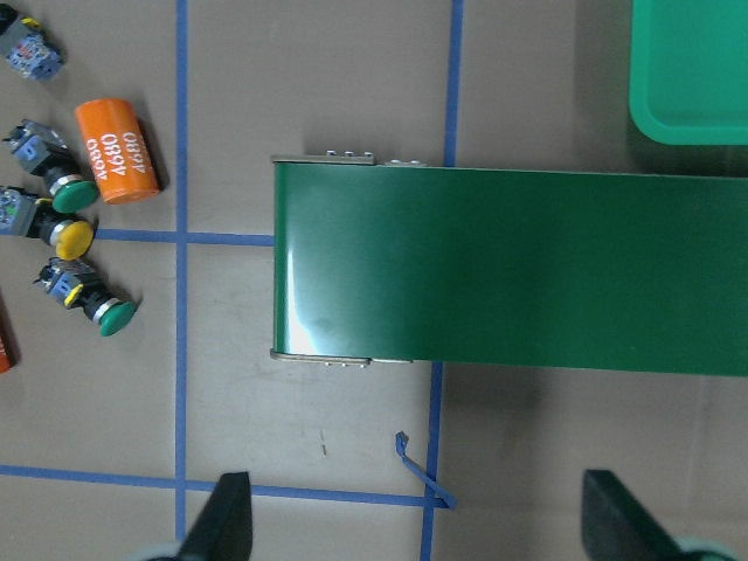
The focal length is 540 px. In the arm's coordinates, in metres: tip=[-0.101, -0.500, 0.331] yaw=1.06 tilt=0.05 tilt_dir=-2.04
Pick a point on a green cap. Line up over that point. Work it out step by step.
Green cap: pixel (74, 195)
Spot straight below the gripper: (410, 320)
Gap right in the picture ≈ -0.286 m
Gap up in the picture ≈ 0.101 m
Picture right, in the arm's axes = (cos(yaw), sin(yaw)) = (cos(1.06), sin(1.06)) = (0.489, 0.872)
Picture up, in the arm's axes = (-sin(yaw), cos(yaw)) = (-0.872, 0.489)
Move = gap right · picture right + gap up · picture up = -0.286 · (0.489, 0.872) + 0.101 · (-0.872, 0.489) = (-0.228, -0.200) m
New position = tip + move = (-0.101, -0.500) + (-0.228, -0.200) = (-0.329, -0.700) m
Distance to move = √((-0.228)² + (-0.200)²) = 0.303 m
Lined up to begin with (within 0.02 m)? 0.303 ≥ 0.02, so no
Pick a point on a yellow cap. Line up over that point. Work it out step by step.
Yellow cap: pixel (74, 240)
Spot straight below the gripper: (410, 320)
Gap right in the picture ≈ -0.294 m
Gap up in the picture ≈ 0.064 m
Picture right, in the arm's axes = (cos(yaw), sin(yaw)) = (cos(1.06), sin(1.06)) = (0.489, 0.872)
Picture up, in the arm's axes = (-sin(yaw), cos(yaw)) = (-0.872, 0.489)
Move = gap right · picture right + gap up · picture up = -0.294 · (0.489, 0.872) + 0.064 · (-0.872, 0.489) = (-0.200, -0.225) m
New position = tip + move = (-0.101, -0.500) + (-0.200, -0.225) = (-0.301, -0.725) m
Distance to move = √((-0.200)² + (-0.225)²) = 0.301 m
Lined up to begin with (within 0.02 m)? 0.301 ≥ 0.02, so no
